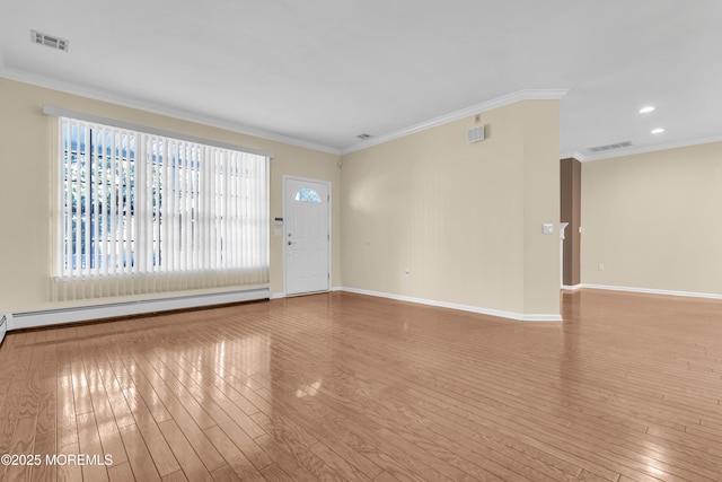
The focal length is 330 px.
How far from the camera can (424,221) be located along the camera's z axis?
568 centimetres

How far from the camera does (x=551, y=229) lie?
4.36 meters

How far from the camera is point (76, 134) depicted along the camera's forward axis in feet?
13.9

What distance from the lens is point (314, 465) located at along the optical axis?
1.57 meters

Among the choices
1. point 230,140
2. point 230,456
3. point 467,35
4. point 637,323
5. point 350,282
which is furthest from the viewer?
point 350,282

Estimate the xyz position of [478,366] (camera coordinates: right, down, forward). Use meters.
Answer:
(1.02, 1.08, 2.86)

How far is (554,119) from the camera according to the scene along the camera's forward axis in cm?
434

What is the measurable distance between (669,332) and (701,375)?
5.20 feet

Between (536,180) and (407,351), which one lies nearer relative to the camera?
(407,351)

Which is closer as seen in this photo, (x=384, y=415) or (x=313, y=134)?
(x=384, y=415)

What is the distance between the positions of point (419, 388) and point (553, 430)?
2.80ft

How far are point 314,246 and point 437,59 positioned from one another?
4243 millimetres

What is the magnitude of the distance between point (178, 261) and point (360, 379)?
3756 millimetres

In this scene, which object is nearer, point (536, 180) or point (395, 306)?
point (536, 180)

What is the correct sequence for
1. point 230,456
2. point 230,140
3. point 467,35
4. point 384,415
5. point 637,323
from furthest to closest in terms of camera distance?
point 230,140 → point 637,323 → point 467,35 → point 384,415 → point 230,456

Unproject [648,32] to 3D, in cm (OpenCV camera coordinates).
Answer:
(267, -194, 308)

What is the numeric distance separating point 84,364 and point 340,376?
2.25m

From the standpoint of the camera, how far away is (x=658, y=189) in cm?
673

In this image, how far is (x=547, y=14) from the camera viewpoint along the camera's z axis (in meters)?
2.84

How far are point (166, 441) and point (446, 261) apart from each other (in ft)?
14.4

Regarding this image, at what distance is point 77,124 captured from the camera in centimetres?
425

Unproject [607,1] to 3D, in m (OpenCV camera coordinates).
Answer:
(2.00, -1.94, 2.69)

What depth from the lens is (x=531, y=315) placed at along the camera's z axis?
4.37m
